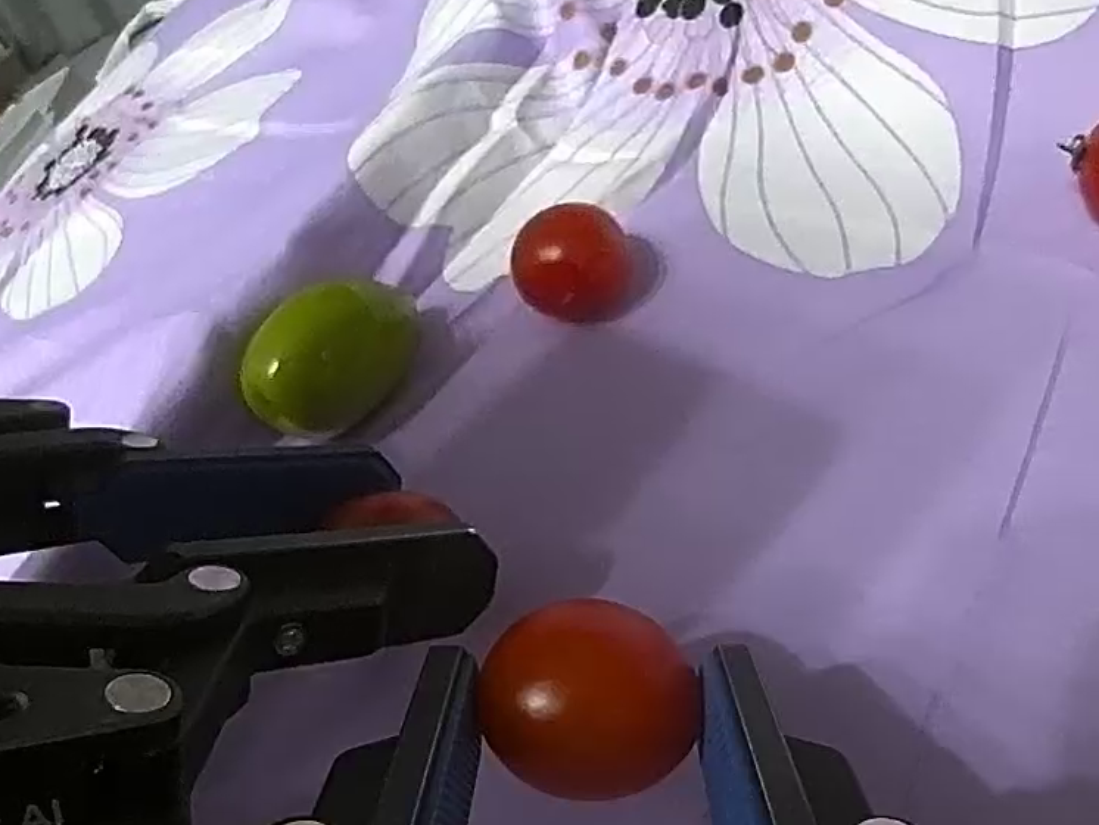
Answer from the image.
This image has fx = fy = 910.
Operator: If someone denied that the green fruit at pixel (327, 354) is farther from the camera than the dark red tomato at pixel (590, 700), would they be wrong or right?
Robot: Wrong.
Operator: If the arm drove the camera straight at either of the green fruit at pixel (327, 354) or the dark red tomato at pixel (590, 700) at the same speed, which would leave more time to stop before impact?
Robot: The green fruit.
Operator: Would pushing the dark red tomato at pixel (590, 700) toward the green fruit at pixel (327, 354) send it rightward in this image?
Robot: No.
Operator: Which has less clearance from the photo's top edge, the dark red tomato at pixel (590, 700) or the green fruit at pixel (327, 354)?
Robot: The green fruit.
Operator: Which side of the photo, bottom or top, should a crop start from so that the dark red tomato at pixel (590, 700) disappears before the green fruit at pixel (327, 354)?
Robot: Bottom.
Operator: Suppose the picture is reflected across a vertical line. Would the dark red tomato at pixel (590, 700) then sit to the left or right of the green fruit at pixel (327, 354)?
Robot: Left.
